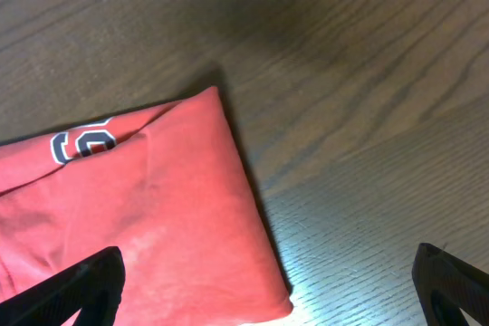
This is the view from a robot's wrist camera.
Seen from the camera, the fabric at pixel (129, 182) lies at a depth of 0.207 metres.
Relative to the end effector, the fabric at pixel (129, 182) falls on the left.
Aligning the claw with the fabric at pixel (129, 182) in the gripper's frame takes 0.098 metres to the left and 0.028 metres down.
